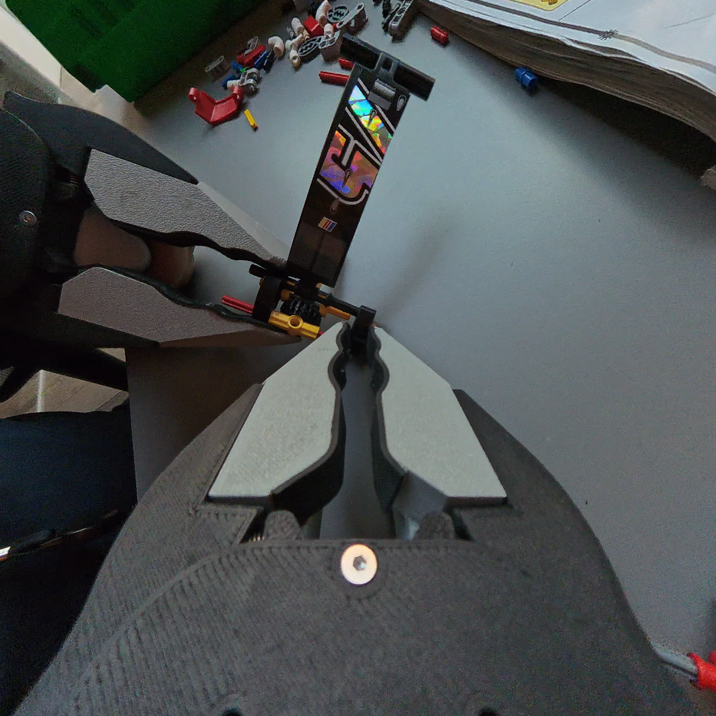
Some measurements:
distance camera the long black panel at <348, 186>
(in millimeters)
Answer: 124 millimeters
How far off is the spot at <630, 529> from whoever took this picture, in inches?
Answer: 4.0 inches
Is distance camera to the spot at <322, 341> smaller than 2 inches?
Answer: no
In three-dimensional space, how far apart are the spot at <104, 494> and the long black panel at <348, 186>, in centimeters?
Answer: 27.7 centimeters
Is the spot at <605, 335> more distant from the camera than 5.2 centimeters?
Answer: yes
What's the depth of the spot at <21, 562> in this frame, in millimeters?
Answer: 179 millimeters
